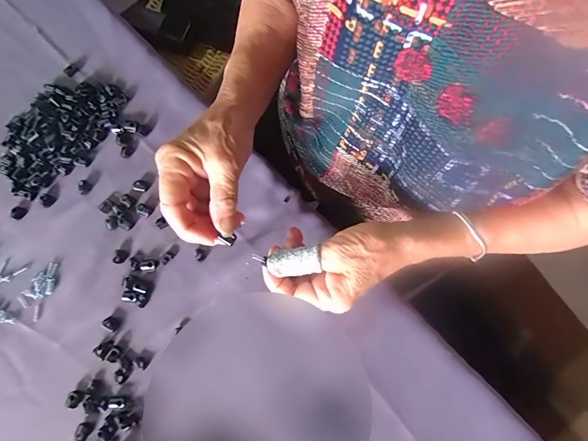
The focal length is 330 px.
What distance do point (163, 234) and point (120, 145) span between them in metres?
0.12

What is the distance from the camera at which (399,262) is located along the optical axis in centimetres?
26.3

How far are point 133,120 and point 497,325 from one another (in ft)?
2.51

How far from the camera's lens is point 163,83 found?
1.285 ft

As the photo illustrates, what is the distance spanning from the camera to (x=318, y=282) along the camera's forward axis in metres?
0.27

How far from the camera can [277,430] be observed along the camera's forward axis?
31.6cm

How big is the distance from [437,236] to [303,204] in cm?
14.5

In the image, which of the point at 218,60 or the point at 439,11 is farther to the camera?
the point at 218,60

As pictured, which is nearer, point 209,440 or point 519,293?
point 209,440

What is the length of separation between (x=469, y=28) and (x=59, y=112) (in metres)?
0.41

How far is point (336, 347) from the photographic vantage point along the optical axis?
13.39 inches

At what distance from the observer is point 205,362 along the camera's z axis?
1.085ft

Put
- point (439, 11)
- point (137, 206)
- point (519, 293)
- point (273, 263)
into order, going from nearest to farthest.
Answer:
1. point (439, 11)
2. point (273, 263)
3. point (137, 206)
4. point (519, 293)

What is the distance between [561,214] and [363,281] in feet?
0.56

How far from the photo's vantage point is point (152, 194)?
0.37 meters

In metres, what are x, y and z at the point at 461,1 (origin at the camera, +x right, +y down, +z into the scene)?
(0.083, -0.108, 0.162)

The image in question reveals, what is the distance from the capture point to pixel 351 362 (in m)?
0.34

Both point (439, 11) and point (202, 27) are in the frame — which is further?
point (202, 27)

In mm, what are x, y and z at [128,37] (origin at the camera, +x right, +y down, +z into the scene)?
(-200, -222, 397)

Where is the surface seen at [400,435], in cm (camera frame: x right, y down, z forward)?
(10.1, 20.4, 31.2)

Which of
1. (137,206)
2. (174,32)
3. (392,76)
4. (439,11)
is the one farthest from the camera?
(174,32)

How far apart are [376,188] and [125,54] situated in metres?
0.34

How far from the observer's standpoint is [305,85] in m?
0.28
